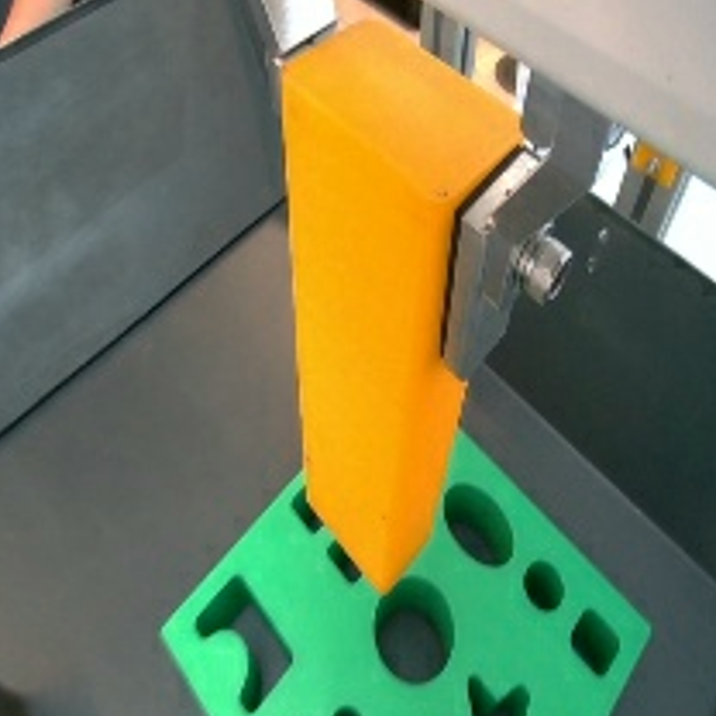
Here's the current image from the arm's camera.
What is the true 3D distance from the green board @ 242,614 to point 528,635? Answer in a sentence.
The vector from the green board @ 242,614 to point 528,635 has a length of 20 cm.
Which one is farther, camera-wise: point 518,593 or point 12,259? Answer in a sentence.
Of the two, point 518,593 and point 12,259, the farther is point 12,259.
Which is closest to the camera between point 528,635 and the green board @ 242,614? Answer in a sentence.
When point 528,635 and the green board @ 242,614 are compared by distance to the camera, the closer is point 528,635.
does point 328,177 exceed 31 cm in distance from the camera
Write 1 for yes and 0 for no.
0
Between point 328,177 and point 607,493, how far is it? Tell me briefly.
The 3D distance between point 607,493 and point 328,177 comes to 39 cm.
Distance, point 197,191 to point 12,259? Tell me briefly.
Going straight from point 197,191 to point 12,259 covers 18 cm.
